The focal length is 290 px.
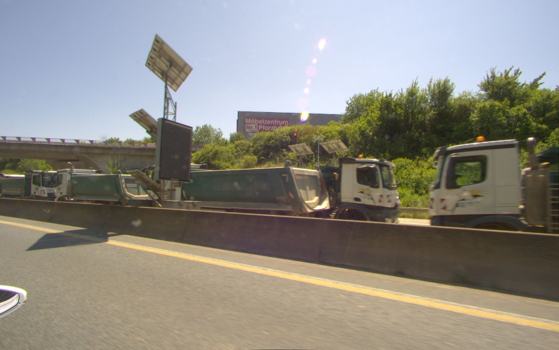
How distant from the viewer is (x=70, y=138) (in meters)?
51.5

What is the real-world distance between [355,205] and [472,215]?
15.2 ft

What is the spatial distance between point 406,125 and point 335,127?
10.1 metres

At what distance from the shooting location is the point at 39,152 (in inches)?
2131

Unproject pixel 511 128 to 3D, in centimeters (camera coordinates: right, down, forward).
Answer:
(2180, -470, 2689)

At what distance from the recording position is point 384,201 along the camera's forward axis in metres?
11.0

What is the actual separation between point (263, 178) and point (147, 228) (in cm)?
420

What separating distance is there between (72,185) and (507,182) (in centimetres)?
2292

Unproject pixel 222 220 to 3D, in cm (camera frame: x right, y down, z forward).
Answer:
(-144, 95, 718)

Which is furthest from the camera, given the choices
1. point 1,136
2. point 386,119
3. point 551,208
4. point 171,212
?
point 1,136

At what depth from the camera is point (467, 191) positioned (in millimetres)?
7480

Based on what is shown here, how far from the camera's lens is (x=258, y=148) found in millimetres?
44824

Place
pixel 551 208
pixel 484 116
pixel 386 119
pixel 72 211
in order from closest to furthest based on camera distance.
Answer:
pixel 551 208 → pixel 72 211 → pixel 484 116 → pixel 386 119

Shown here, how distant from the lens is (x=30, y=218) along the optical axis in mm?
12597

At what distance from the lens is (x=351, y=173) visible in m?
11.7

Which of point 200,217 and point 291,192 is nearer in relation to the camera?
point 200,217

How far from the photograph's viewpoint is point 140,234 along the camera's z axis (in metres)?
8.52

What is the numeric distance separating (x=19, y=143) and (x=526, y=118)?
7268cm

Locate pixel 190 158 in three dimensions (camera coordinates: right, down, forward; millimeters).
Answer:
(-3396, -809, 10853)

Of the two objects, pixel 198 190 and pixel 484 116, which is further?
pixel 484 116

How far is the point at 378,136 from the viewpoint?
34066 mm

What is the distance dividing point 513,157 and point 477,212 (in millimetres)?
1483

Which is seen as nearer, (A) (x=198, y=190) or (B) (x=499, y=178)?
(B) (x=499, y=178)
